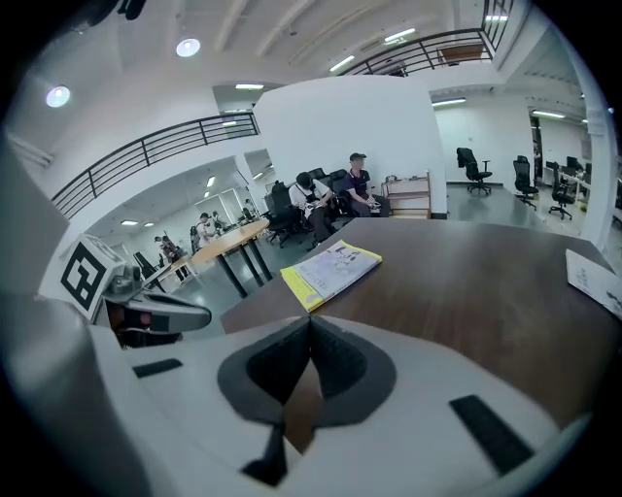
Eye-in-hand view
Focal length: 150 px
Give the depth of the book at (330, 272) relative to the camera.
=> About 429 millimetres.
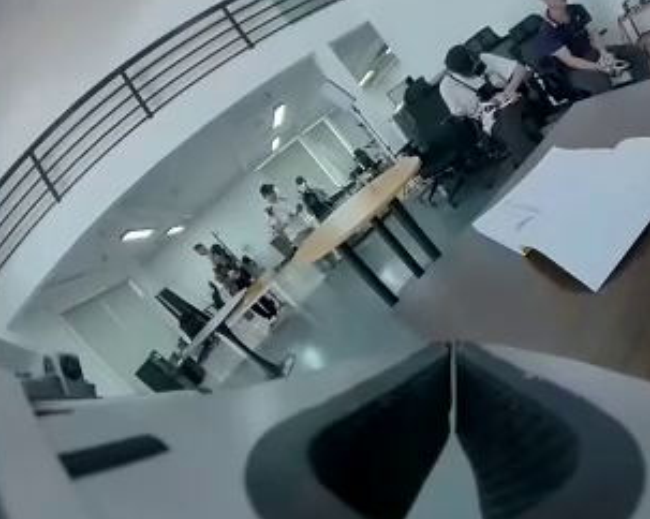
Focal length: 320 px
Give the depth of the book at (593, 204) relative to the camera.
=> About 356 millimetres.
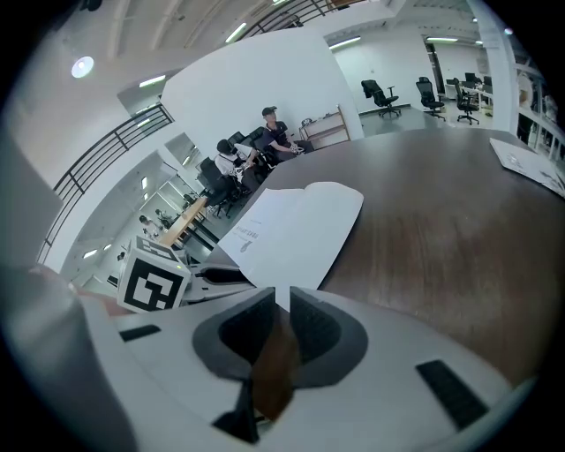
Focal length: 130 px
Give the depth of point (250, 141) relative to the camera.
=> About 2104 millimetres.
